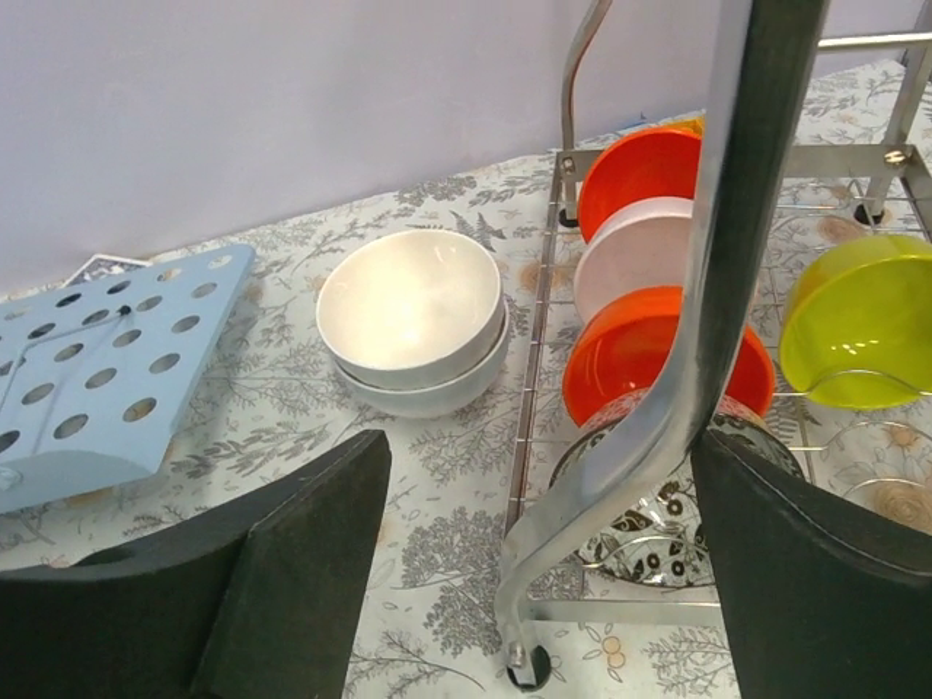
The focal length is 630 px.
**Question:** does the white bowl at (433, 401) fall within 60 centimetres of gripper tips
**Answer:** yep

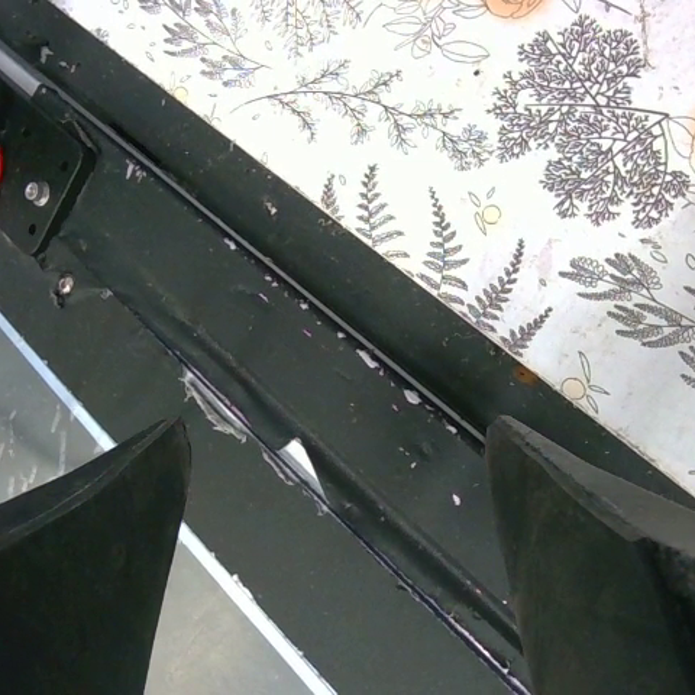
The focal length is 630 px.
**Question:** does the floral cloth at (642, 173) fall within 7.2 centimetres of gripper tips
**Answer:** nope

